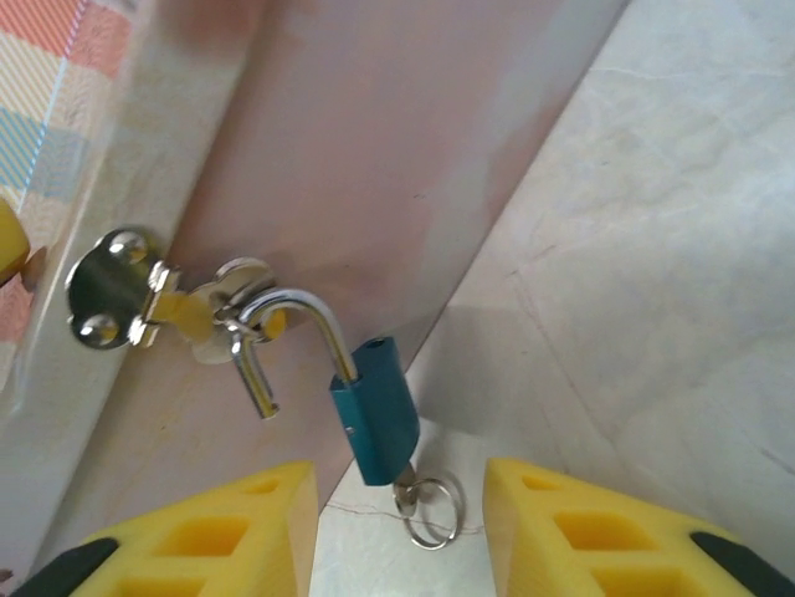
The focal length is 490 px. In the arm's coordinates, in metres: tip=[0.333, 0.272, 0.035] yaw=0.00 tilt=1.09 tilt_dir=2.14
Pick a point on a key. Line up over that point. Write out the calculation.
Key: pixel (406, 489)
Going straight down, the gripper lands at: (483, 485)
Offset right in the image ≈ -0.021 m
Offset up in the image ≈ 0.000 m
Image right, in the arm's axes = (cos(yaw), sin(yaw)) = (cos(0.00), sin(0.00)) = (1.000, 0.000)
Image up, in the arm's axes = (-sin(yaw), cos(yaw)) = (0.000, 1.000)
Move = offset right · image right + offset up · image up = -0.021 · (1.000, 0.000) + 0.000 · (0.000, 1.000) = (-0.021, 0.000) m
Target = tip + move = (0.333, 0.272) + (-0.021, 0.000) = (0.312, 0.272) m
Distance to move = √((-0.021)² + 0.000²) = 0.021 m
Lined up before moving (within 0.02 m)? 0.021 ≥ 0.02, so no
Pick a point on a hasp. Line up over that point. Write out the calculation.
Hasp: pixel (186, 305)
Going straight down, the gripper lands at: (483, 485)
Offset right in the image ≈ -0.015 m
Offset up in the image ≈ 0.031 m
Image right, in the arm's axes = (cos(yaw), sin(yaw)) = (cos(0.00), sin(0.00)) = (1.000, 0.000)
Image up, in the arm's axes = (-sin(yaw), cos(yaw)) = (0.000, 1.000)
Move = offset right · image right + offset up · image up = -0.015 · (1.000, 0.000) + 0.031 · (0.000, 1.000) = (-0.015, 0.031) m
Target = tip + move = (0.333, 0.272) + (-0.015, 0.031) = (0.318, 0.303) m
Distance to move = √((-0.015)² + 0.031²) = 0.034 m
Lined up before moving (within 0.02 m)? 0.034 ≥ 0.02, so no
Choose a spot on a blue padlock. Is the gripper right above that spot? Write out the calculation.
Blue padlock: pixel (372, 413)
Going straight down, the gripper lands at: (483, 485)
Offset right in the image ≈ -0.009 m
Offset up in the image ≈ 0.015 m
Image right, in the arm's axes = (cos(yaw), sin(yaw)) = (cos(0.00), sin(0.00)) = (1.000, 0.000)
Image up, in the arm's axes = (-sin(yaw), cos(yaw)) = (0.000, 1.000)
Move = offset right · image right + offset up · image up = -0.009 · (1.000, 0.000) + 0.015 · (0.000, 1.000) = (-0.009, 0.015) m
Target = tip + move = (0.333, 0.272) + (-0.009, 0.015) = (0.324, 0.287) m
Distance to move = √((-0.009)² + 0.015²) = 0.017 m
Lined up (within 0.02 m)? 0.017 < 0.02, so yes
